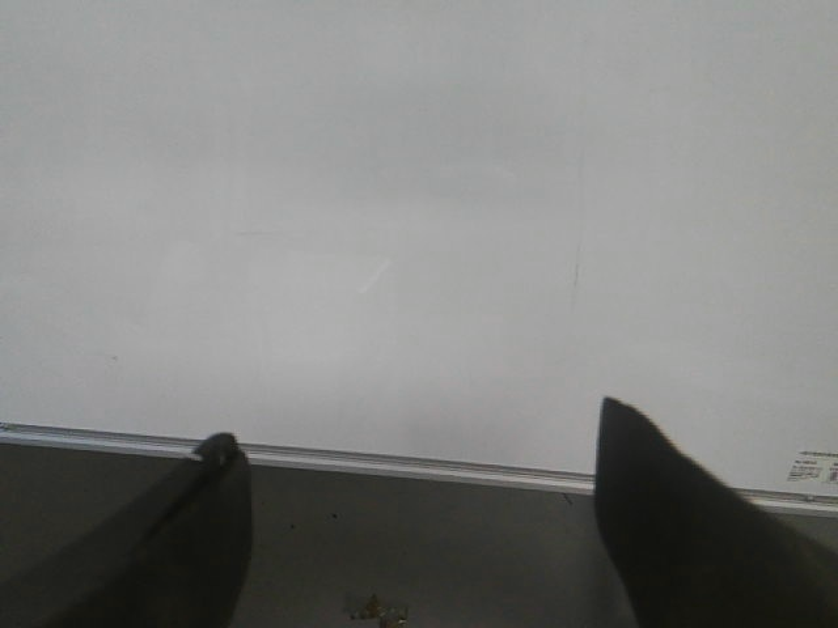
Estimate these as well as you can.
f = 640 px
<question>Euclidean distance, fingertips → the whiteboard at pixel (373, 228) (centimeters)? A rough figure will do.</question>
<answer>Approx. 23 cm</answer>
